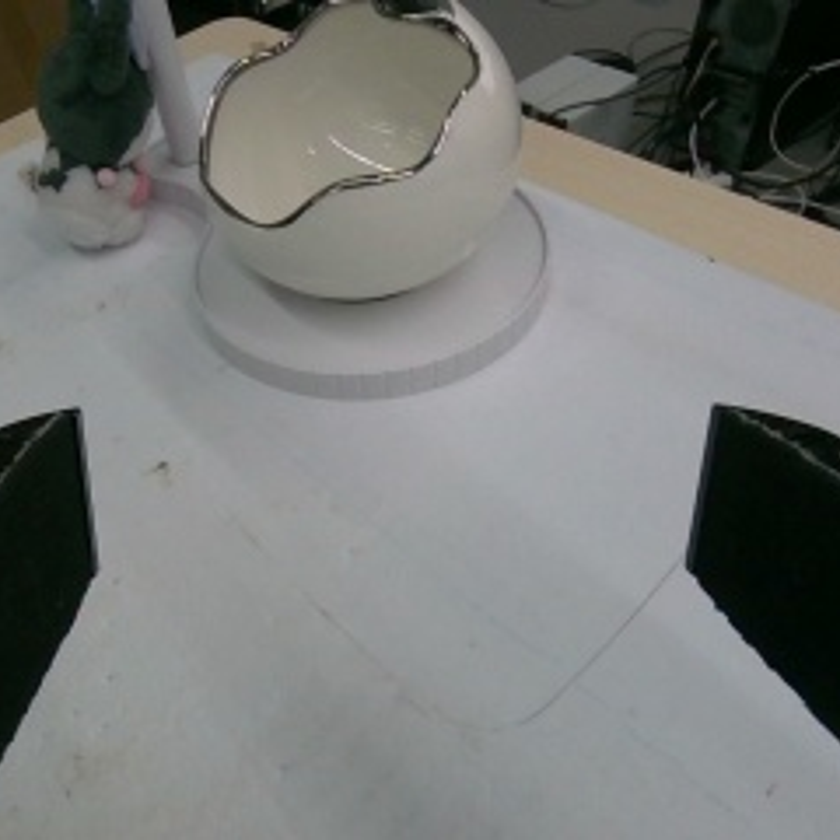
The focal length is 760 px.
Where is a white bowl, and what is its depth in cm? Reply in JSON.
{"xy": [365, 120], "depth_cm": 35.6}
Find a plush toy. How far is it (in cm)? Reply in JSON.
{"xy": [92, 183], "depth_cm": 38.4}
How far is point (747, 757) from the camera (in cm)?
21.1
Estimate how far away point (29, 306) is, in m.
0.391
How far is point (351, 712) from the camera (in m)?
0.233
